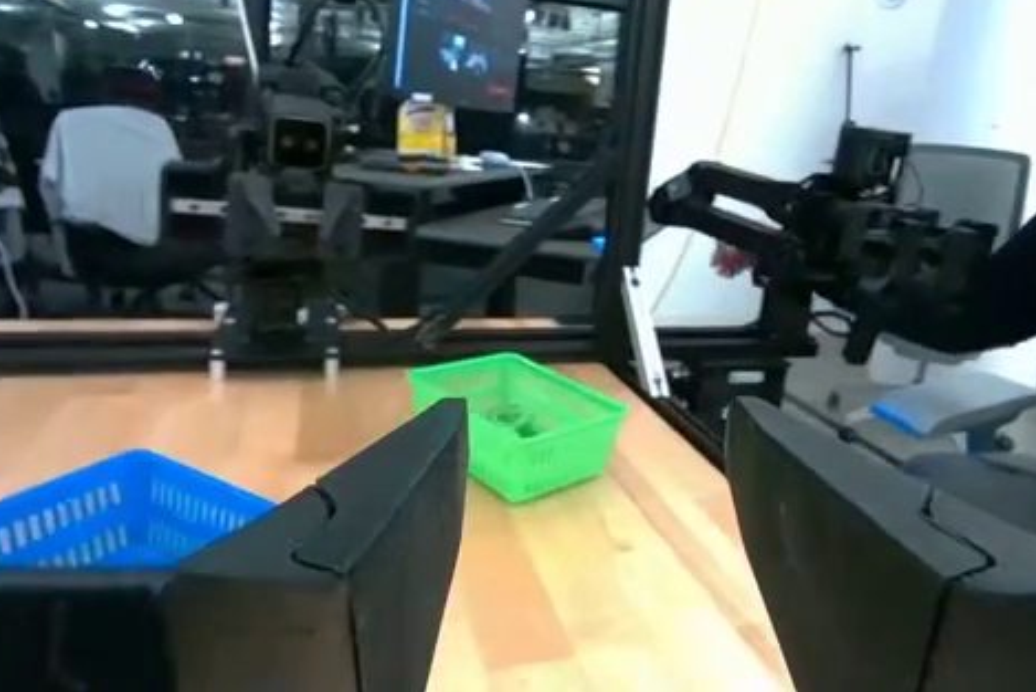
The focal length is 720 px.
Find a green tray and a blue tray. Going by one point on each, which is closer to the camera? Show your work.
Green tray: at (520, 407), depth: about 65.5 cm
Blue tray: at (138, 509), depth: about 42.8 cm
Depths: 42.8 < 65.5
Closer to the camera: blue tray
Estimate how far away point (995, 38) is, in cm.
301.8
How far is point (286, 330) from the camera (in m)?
0.730
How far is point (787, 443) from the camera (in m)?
0.092
